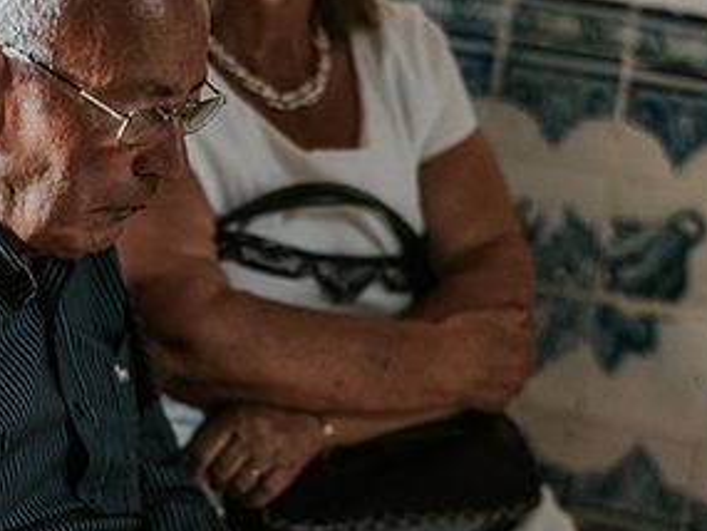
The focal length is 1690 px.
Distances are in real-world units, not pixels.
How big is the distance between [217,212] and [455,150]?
0.35 metres

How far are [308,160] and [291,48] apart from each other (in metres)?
0.17

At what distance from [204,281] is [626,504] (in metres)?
0.96

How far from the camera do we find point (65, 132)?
130 cm

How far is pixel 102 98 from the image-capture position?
129 cm

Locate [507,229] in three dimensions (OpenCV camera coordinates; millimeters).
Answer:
(187, -44, 2084)

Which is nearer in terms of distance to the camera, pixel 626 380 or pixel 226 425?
pixel 226 425

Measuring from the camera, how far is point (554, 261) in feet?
7.97

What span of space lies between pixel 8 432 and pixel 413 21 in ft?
3.16

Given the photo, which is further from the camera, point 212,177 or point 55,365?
point 212,177

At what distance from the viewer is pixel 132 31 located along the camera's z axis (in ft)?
4.24

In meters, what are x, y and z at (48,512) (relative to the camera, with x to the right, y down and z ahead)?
(-0.26, 0.21, 1.44)

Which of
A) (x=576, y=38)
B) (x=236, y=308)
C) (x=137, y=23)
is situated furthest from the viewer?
(x=576, y=38)

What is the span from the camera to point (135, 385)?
1.63 meters

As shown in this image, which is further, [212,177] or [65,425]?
[212,177]

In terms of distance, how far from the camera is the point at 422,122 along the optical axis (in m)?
2.06

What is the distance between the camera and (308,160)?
1.94m

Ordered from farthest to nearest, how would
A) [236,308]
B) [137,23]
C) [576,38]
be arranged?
[576,38] → [236,308] → [137,23]

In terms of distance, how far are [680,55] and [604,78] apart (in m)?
0.10

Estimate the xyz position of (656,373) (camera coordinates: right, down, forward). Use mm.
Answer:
(428, 154, 2435)

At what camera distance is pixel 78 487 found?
1466 millimetres

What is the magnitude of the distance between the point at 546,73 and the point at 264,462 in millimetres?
807

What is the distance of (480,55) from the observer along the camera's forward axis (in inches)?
93.5
